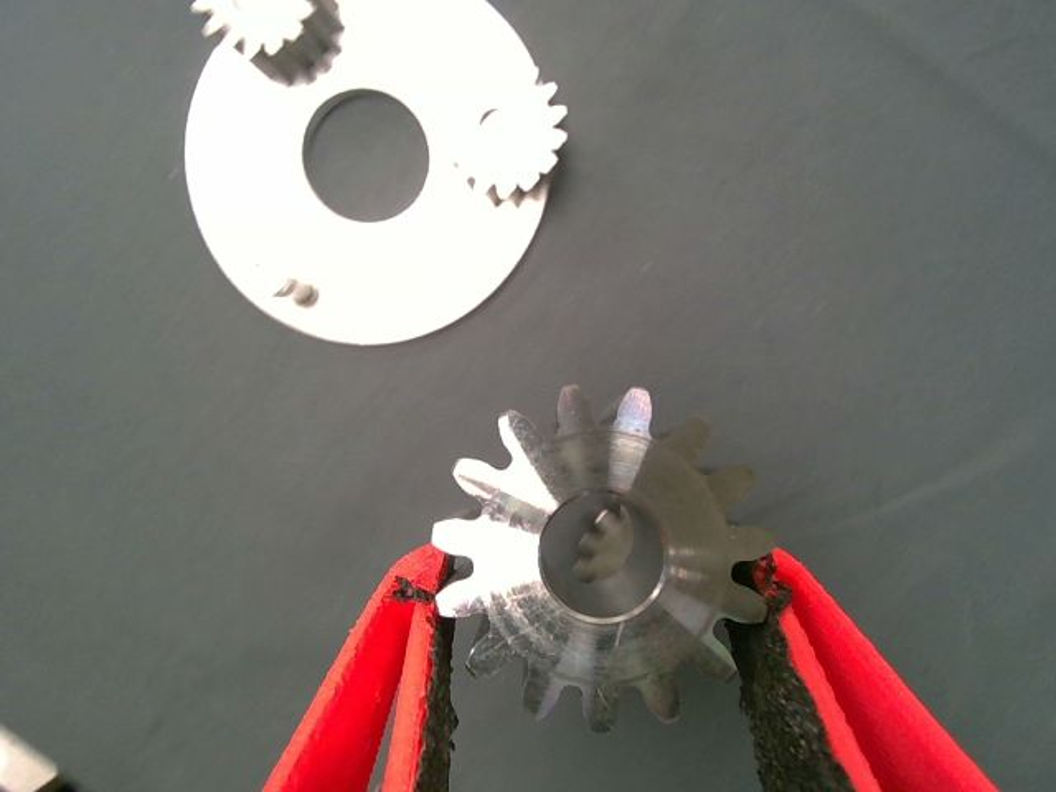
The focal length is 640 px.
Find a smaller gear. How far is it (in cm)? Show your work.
Pixel: (518, 139)
Opposite edges: (473, 186), (554, 106)
Apparent size = √((554 - 473)² + (186 - 106)²) = 114 px
Actual size ≈ 3.8 cm
Depth = focal length × actual size / apparent size = 640 × 3.8 / 114 = 21.3 cm
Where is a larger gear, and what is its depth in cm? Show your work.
Pixel: (603, 652)
Opposite edges: (459, 484), (716, 620)
Apparent size = √((716 - 459)² + (620 - 484)²) = 291 px
Actual size ≈ 3.6 cm
Depth = focal length × actual size / apparent size = 640 × 3.6 / 291 = 7.9 cm
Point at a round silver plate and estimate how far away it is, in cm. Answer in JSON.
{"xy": [393, 279], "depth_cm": 23.9}
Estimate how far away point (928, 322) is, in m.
0.237
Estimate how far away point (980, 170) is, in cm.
23.0
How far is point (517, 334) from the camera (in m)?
0.244
